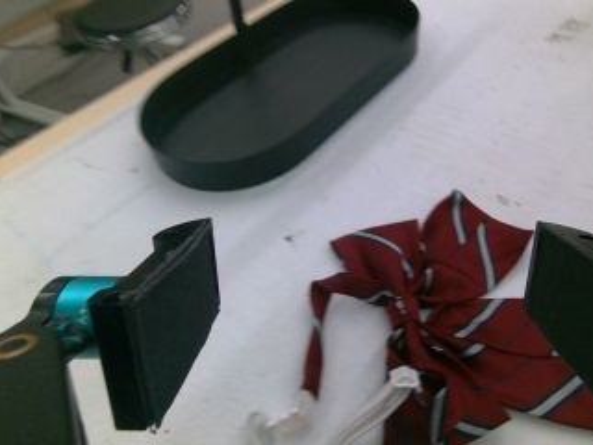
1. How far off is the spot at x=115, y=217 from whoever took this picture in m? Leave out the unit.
0.313
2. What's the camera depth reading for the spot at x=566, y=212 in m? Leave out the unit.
0.246
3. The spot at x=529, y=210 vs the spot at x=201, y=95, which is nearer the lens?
spot at x=529, y=210
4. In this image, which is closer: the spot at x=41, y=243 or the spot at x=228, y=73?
spot at x=41, y=243
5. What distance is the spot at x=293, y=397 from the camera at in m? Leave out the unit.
0.208
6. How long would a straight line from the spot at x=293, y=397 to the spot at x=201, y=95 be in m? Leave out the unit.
0.292
